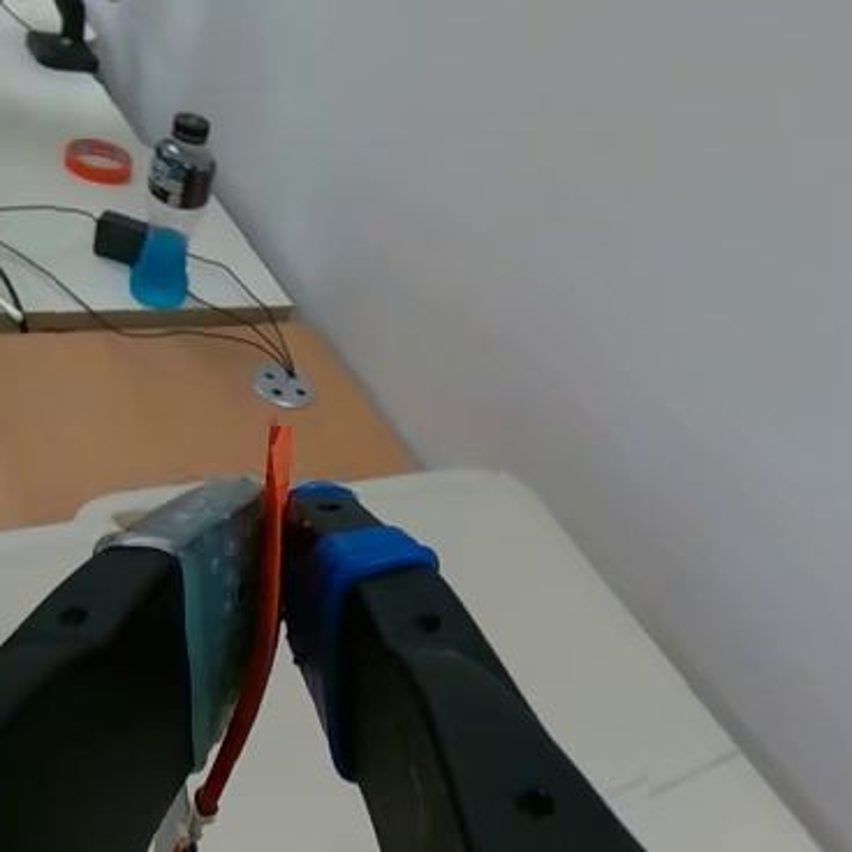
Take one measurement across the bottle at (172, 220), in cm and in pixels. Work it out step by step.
Actual span ≈ 22.1 cm
Endpoints: (155, 306), (193, 115)
Span in the image = √((193 - 155)² + (306 - 115)²) = 195 px
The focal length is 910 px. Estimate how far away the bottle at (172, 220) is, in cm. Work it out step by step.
Distance from the camera = focal length · actual span / span in the image = 910 · 22.1 / 195 = 103.1 cm
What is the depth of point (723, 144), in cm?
65.6
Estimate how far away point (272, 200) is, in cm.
116.9
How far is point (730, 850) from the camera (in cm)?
51.1
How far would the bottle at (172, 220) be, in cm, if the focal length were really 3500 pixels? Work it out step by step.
Distance from the camera = focal length · actual span / span in the image = 3500 · 22.1 / 195 = 396.7 cm
